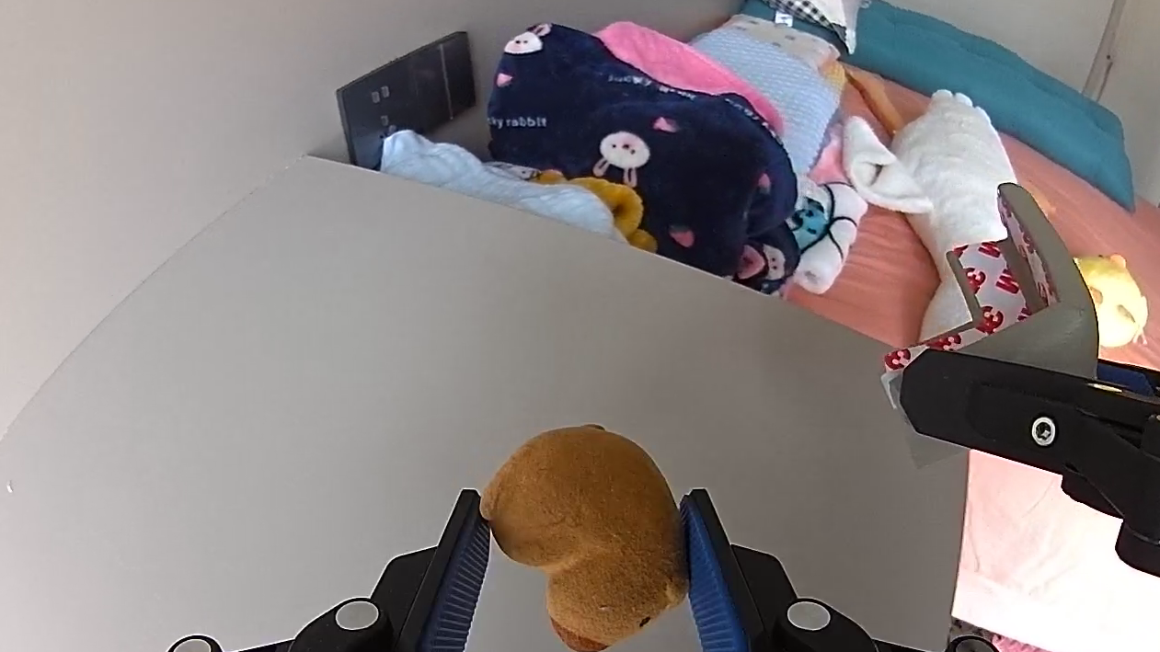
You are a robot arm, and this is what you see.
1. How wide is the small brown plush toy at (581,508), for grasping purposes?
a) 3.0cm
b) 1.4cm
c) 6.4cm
a
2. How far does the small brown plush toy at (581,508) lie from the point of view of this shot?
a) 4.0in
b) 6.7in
a
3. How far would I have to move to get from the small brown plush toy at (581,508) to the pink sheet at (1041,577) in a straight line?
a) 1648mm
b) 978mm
b
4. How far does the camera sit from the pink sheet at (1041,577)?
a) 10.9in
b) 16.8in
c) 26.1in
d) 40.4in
c
